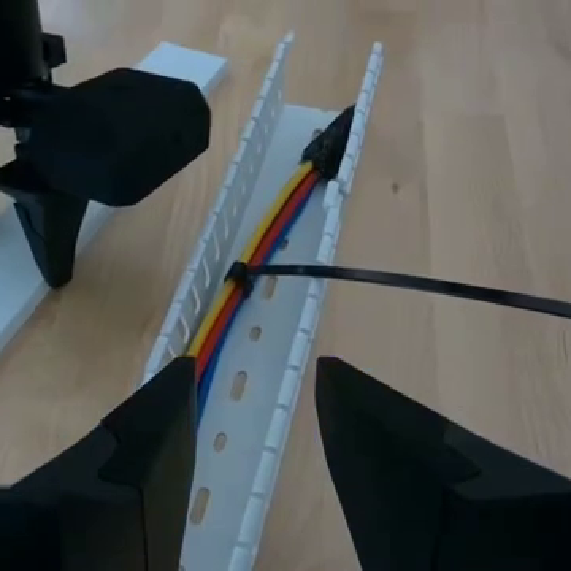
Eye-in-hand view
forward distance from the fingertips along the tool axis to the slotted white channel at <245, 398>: 89 mm
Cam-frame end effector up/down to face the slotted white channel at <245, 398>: down
